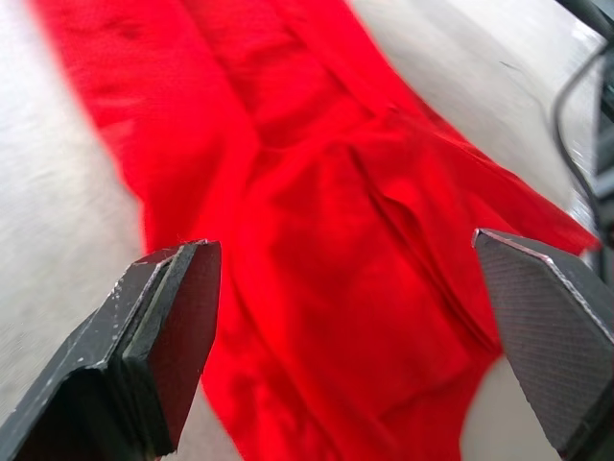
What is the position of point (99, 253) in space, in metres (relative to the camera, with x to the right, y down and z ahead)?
(-0.068, 0.008, 0.121)

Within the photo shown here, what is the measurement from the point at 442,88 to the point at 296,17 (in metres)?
0.115

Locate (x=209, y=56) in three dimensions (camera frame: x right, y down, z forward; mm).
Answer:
(-49, -86, 187)

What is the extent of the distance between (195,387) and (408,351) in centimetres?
9.0

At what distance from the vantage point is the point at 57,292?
0.111 metres

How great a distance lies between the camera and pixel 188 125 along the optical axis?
0.522 feet

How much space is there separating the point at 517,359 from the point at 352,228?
93 millimetres

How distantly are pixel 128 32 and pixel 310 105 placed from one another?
0.303 feet

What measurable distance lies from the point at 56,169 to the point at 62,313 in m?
0.053

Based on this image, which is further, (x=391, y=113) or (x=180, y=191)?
(x=391, y=113)

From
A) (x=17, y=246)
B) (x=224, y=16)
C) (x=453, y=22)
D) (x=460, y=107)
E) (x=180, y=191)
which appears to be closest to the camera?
(x=17, y=246)

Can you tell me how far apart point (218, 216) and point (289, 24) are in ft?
0.492

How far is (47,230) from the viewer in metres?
0.118

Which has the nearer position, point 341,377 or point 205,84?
point 341,377

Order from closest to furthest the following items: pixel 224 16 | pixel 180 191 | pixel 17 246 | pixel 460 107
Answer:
pixel 17 246, pixel 180 191, pixel 224 16, pixel 460 107

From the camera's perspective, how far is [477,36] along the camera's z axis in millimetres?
353

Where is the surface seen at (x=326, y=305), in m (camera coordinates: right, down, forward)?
(0.007, 0.028, 0.140)

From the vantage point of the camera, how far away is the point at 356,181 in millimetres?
178

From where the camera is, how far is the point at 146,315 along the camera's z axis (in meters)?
0.063

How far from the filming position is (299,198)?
160mm

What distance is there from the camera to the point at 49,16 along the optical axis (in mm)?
162

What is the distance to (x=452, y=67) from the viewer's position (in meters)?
0.297

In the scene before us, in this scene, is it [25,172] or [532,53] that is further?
[532,53]
